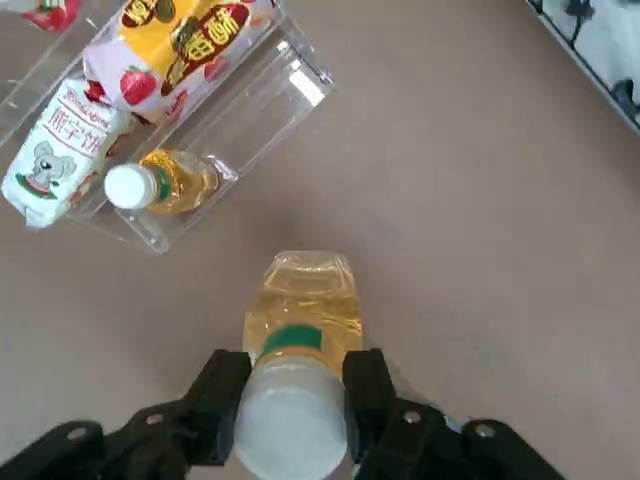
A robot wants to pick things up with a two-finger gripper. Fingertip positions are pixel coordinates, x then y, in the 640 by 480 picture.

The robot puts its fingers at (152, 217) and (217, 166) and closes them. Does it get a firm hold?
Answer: No

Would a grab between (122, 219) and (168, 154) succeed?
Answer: Yes

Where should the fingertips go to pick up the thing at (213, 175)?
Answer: [[144, 153], [152, 217]]

